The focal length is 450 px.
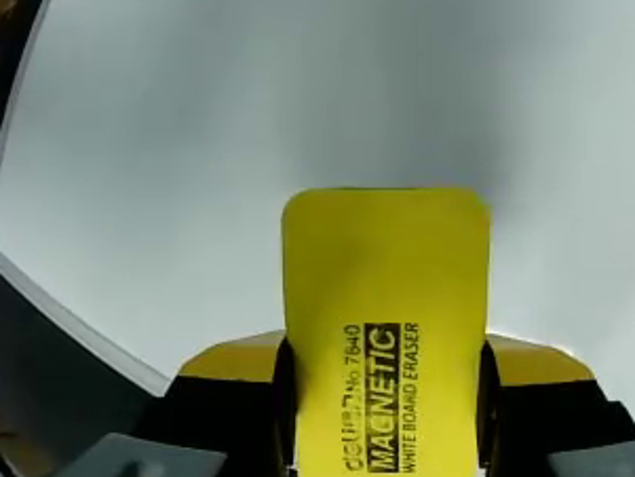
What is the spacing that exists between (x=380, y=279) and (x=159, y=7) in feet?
0.766

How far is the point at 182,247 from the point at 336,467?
0.162 meters

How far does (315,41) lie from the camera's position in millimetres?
204

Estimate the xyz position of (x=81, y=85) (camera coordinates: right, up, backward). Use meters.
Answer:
(-0.166, 0.094, -0.262)

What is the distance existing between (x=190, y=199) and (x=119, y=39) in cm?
12.3

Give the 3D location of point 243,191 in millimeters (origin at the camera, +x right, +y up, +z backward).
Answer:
(-37, 23, -220)

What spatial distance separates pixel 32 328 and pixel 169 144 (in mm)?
199

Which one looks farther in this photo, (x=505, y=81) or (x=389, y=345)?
(x=505, y=81)

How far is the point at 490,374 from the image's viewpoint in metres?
0.090

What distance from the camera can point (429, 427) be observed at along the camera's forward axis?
9.7 cm

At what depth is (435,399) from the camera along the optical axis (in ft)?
0.317

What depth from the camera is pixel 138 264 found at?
0.247 metres

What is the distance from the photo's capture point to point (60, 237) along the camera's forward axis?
10.74 inches

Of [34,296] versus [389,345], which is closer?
[389,345]

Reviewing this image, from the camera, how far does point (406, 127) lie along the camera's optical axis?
19.2 centimetres

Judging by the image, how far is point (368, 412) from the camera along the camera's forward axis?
0.324 ft

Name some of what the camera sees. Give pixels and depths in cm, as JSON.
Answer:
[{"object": "eraser", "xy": [385, 361], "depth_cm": 9.8}]
